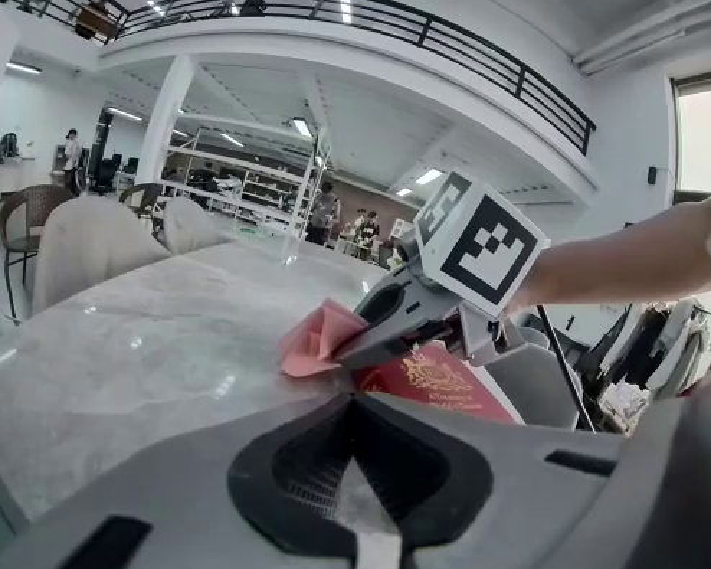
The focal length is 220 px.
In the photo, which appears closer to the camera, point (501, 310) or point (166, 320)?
point (501, 310)

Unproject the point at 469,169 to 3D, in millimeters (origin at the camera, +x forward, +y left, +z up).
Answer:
(3356, -2025, 2027)

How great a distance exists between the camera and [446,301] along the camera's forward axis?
14.4 cm

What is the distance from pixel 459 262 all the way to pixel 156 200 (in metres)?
3.08

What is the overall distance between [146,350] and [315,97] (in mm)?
3735

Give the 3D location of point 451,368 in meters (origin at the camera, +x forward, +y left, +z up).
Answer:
(0.265, -0.127, -0.110)

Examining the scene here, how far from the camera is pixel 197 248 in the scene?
856mm

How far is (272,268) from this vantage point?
0.52 meters

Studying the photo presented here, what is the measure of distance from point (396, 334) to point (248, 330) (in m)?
0.20

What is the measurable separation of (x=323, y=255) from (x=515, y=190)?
13.647 ft

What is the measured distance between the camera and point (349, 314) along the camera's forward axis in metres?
0.20

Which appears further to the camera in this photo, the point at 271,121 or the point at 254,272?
the point at 271,121

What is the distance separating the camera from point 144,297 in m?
0.22

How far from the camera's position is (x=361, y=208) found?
17.946 feet

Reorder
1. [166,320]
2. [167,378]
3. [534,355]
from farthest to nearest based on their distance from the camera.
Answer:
[534,355], [166,320], [167,378]

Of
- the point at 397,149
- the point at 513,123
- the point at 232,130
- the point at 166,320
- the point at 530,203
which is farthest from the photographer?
the point at 397,149

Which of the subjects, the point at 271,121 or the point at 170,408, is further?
the point at 271,121

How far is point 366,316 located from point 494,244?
0.446 feet

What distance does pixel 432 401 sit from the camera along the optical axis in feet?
0.63

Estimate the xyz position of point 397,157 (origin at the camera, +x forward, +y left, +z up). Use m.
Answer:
(3.997, -0.867, 2.548)

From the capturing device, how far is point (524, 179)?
2.81 metres

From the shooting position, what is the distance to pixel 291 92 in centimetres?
266.9

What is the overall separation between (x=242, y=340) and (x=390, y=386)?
176mm
